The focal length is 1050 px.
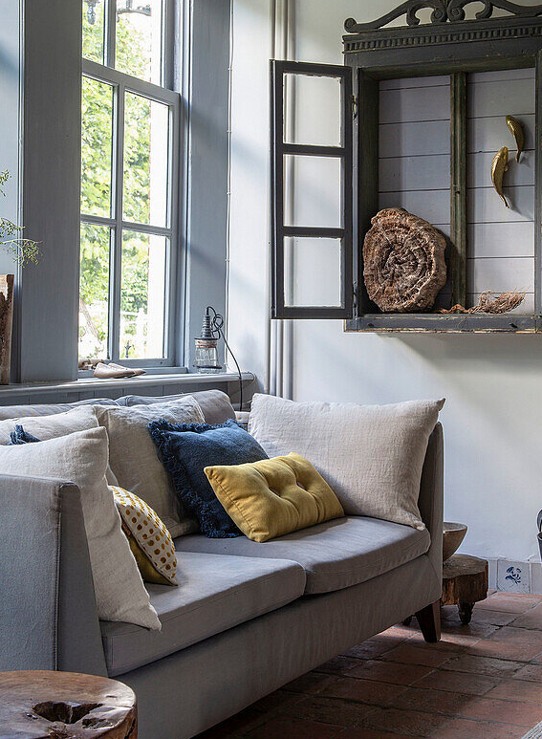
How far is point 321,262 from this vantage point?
544 cm

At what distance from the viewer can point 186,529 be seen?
355 cm

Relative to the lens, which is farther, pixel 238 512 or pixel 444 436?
pixel 444 436

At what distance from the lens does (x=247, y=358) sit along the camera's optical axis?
5.61 m

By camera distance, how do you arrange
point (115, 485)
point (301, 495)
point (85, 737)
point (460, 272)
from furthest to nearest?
point (460, 272) > point (301, 495) > point (115, 485) > point (85, 737)

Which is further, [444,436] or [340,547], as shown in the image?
[444,436]

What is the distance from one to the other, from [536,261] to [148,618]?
9.47 feet

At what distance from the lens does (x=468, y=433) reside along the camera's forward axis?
16.8 feet

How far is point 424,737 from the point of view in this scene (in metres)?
3.08

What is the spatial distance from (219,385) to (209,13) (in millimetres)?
2010

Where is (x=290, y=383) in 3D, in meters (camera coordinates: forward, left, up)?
(5.54, -0.10, -0.08)

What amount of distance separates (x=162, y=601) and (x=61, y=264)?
7.03ft

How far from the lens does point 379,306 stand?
5.14 metres

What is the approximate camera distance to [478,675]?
3.67 m

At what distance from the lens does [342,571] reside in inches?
129

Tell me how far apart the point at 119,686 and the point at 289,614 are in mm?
1208

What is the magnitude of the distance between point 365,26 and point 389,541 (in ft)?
8.63

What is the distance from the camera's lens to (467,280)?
512 centimetres

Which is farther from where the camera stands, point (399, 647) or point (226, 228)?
point (226, 228)

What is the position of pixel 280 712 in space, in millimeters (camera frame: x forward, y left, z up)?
(3297, -30, -1073)

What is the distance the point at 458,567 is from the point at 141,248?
2307mm

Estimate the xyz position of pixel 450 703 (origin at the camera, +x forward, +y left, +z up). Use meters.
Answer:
(3.38, -0.58, -1.07)

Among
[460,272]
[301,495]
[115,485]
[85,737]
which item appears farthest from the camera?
[460,272]
